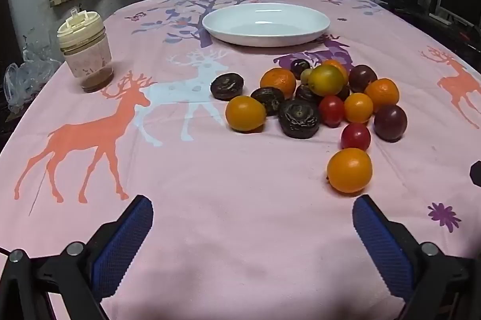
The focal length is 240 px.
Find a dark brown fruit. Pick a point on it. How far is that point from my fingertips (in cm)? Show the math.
Where the fingertips would meet: at (251, 193), depth ≈ 13.1 cm
Dark brown fruit: at (227, 86), depth ≈ 29.3 cm
Forward = object depth - fingertip depth = 29.3 - 13.1 = 16.2 cm
Right of the fingertips ≈ -2.9 cm
Down from the fingertips ≈ -8.8 cm
Distance = sqrt(forward^2 + right^2 + down^2) = sqrt(16.2^2 + (-2.9)^2 + (-8.8)^2) = 18.7 cm
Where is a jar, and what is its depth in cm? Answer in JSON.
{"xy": [82, 36], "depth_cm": 27.5}
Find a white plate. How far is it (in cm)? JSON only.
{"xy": [243, 24], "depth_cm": 49.9}
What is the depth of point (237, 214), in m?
0.183
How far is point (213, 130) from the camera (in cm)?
25.6
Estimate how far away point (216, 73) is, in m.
0.349
